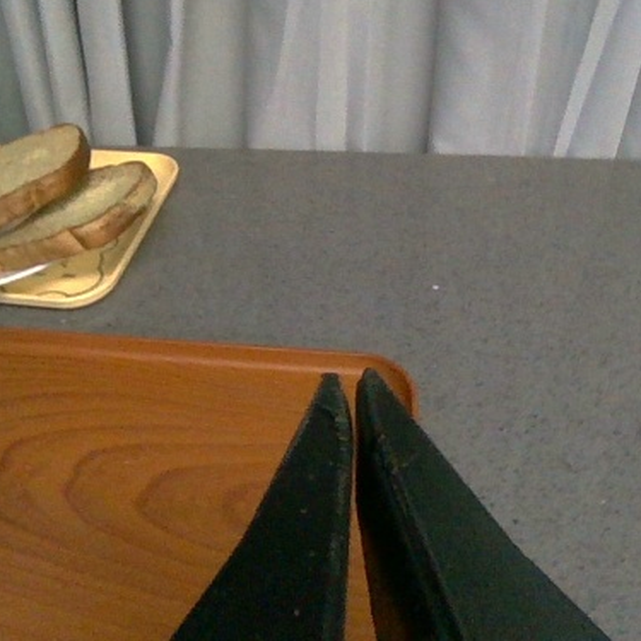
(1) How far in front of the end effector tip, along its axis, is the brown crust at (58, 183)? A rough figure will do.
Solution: 36 cm in the pointing direction.
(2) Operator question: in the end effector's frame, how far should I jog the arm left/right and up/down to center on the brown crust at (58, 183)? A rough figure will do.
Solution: Move 18 cm left and 14 cm down.
